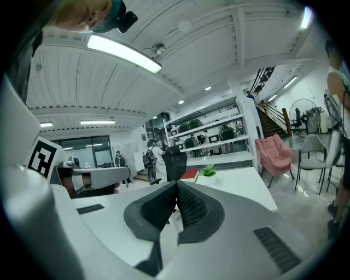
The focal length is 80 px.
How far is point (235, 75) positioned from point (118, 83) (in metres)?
3.026

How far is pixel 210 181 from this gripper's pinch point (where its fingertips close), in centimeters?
77.3

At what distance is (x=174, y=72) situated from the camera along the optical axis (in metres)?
1.690

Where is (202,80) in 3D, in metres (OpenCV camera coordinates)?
(0.784, -1.845, 2.127)

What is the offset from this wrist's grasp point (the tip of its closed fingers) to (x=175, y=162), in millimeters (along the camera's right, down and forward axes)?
(-2, 343, 1335)

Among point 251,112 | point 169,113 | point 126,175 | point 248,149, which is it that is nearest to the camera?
point 126,175

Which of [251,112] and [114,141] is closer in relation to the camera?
[251,112]

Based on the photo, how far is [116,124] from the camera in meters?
3.578

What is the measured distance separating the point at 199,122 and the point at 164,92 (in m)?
1.532

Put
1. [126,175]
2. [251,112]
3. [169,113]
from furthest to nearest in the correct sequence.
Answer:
[169,113], [251,112], [126,175]

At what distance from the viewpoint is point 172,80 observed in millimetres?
1968

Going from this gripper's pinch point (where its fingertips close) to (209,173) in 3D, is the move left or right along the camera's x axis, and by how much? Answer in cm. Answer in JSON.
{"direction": "right", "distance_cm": 27.8}

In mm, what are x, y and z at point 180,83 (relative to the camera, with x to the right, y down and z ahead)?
(115, -1730, 2176)

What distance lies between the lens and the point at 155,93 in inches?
92.36

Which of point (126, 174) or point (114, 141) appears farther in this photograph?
point (114, 141)

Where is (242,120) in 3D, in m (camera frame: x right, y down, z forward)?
(1.586, -0.488, 1.620)

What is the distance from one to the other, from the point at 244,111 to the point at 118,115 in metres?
3.619

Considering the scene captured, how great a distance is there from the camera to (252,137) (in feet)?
4.089

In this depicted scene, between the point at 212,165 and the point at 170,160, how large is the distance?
951 mm

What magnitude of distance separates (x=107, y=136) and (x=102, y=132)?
31.5 centimetres

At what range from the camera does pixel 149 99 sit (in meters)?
2.580

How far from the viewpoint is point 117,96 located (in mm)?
1916

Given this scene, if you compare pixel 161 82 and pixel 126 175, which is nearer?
pixel 126 175

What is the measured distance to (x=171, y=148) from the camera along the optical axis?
152.9 centimetres

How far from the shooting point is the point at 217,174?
2.670 feet

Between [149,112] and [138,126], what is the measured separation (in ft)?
4.934

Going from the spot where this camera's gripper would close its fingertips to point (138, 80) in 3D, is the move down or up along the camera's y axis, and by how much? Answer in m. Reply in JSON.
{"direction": "up", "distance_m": 1.526}
